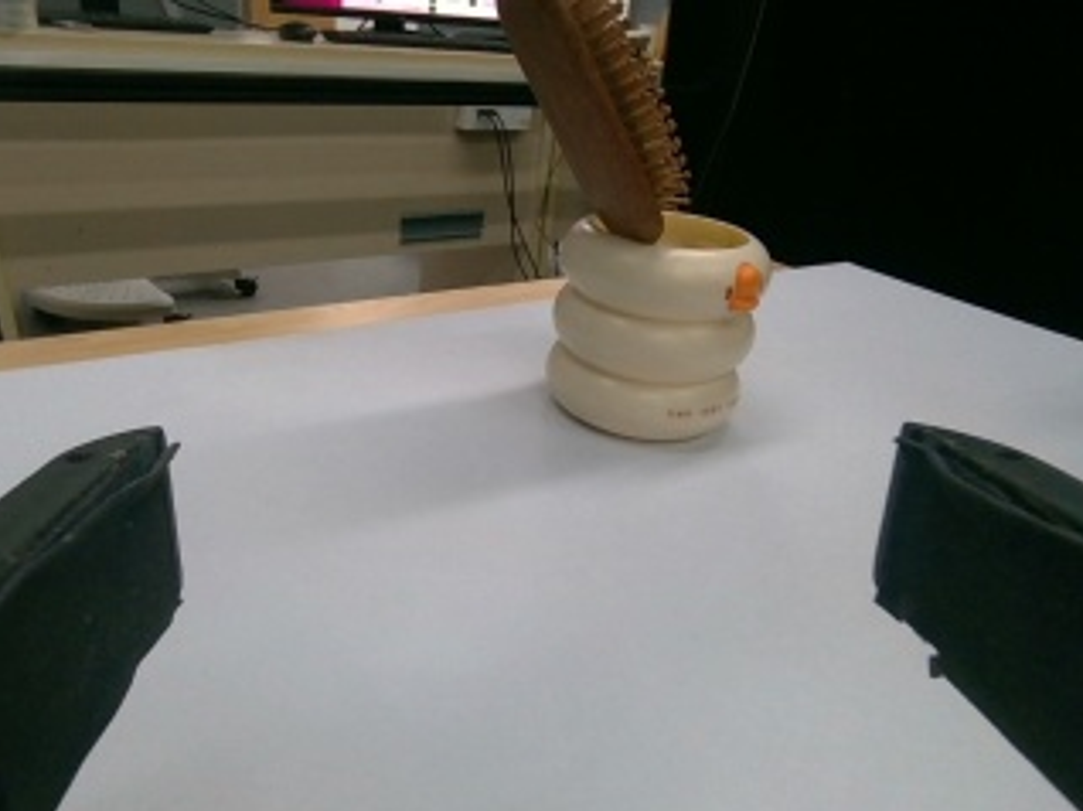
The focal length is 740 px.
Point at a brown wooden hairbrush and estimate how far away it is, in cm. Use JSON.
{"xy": [584, 66], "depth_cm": 28.6}
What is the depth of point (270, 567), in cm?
26.9
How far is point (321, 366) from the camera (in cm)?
42.7
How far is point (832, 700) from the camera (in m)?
0.231
